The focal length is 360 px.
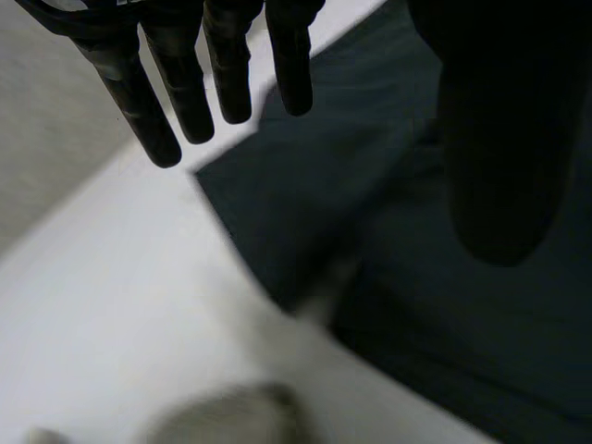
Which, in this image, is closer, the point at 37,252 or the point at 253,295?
the point at 253,295

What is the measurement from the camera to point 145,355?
270mm

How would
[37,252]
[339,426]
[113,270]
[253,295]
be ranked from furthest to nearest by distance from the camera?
[37,252] → [113,270] → [253,295] → [339,426]

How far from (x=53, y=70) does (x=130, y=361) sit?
1.757 ft

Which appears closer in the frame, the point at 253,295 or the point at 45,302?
the point at 253,295

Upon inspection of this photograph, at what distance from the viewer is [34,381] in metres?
0.32

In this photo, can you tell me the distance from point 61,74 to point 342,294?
62.1 cm

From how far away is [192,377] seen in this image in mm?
235

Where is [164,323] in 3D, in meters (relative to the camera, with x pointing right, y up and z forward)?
(-0.104, -0.077, 0.285)

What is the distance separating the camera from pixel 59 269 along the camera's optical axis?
0.45 m

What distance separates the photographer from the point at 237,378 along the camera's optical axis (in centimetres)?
21.8

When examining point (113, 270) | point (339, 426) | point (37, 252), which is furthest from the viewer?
point (37, 252)

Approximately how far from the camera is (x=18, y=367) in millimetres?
349

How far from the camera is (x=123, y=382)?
0.26 m

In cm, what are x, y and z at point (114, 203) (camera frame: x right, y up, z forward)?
(-25.6, 3.0, 50.7)

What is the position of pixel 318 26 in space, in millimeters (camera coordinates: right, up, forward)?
(35, 317, 576)

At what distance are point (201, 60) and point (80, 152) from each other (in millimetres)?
285

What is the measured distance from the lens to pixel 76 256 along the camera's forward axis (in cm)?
45.5

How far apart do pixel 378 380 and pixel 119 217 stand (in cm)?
40.1

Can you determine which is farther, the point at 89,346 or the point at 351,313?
the point at 89,346

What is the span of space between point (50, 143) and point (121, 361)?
0.49 m

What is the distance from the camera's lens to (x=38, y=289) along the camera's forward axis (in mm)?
449

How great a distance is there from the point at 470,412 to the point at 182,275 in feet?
0.79
